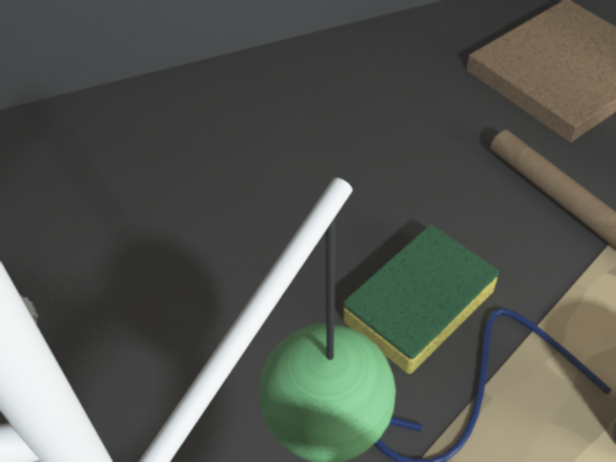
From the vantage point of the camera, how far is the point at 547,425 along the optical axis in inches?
22.95

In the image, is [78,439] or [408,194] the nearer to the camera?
[78,439]

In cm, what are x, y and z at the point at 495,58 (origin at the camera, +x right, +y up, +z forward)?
(19.8, 18.3, 81.9)

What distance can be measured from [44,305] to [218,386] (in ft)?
1.513

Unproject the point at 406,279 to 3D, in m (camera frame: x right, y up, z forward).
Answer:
(0.081, -0.040, 0.636)

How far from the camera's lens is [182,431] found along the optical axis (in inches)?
9.41

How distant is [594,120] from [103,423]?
542 millimetres

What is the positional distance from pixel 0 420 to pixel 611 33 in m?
0.714

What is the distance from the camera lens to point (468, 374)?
613mm

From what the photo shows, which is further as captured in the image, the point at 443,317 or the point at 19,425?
the point at 443,317

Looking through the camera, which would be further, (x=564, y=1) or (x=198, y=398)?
(x=564, y=1)

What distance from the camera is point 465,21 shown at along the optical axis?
0.895 metres

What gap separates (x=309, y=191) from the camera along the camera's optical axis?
0.738 meters

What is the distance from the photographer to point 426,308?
2.027 feet

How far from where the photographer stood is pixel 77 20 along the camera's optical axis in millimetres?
774

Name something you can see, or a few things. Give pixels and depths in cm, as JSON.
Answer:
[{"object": "sponge", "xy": [420, 297], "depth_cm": 62.4}]

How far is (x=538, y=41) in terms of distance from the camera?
0.835 metres

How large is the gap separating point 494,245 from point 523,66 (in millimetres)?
227
